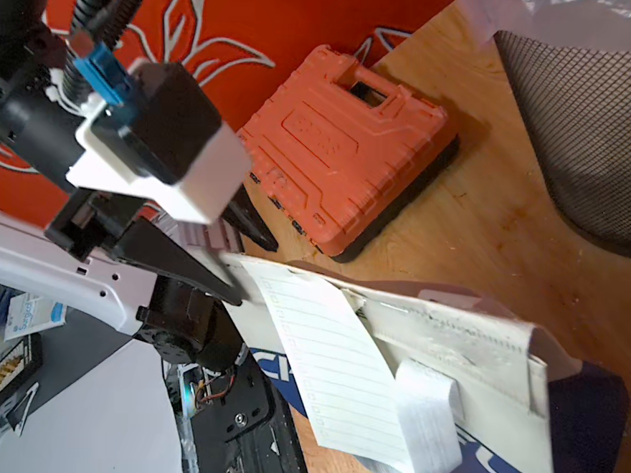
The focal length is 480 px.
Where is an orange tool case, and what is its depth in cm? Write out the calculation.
Position in the image: (348, 145)
Edge pixels: (280, 208), (402, 86)
Span in pixels = sqrt((402 - 280)^2 + (208 - 86)^2) = 173 px
True span ≈ 19.0 cm
Depth = focal length * true span / span in pixels = 480 * 19.0 / 173 = 52.7 cm
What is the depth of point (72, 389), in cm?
71.7
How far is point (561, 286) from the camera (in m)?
0.413
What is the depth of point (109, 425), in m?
0.638
